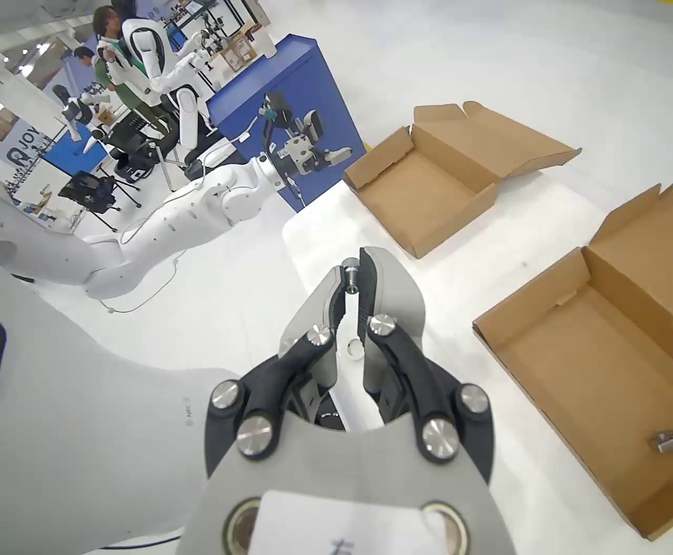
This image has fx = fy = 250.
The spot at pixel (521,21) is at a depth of 188 cm.
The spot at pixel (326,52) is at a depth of 310 cm.
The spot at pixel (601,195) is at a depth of 112 cm.
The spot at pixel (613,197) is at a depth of 110 cm.
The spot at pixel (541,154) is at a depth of 59 cm.
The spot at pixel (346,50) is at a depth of 289 cm.
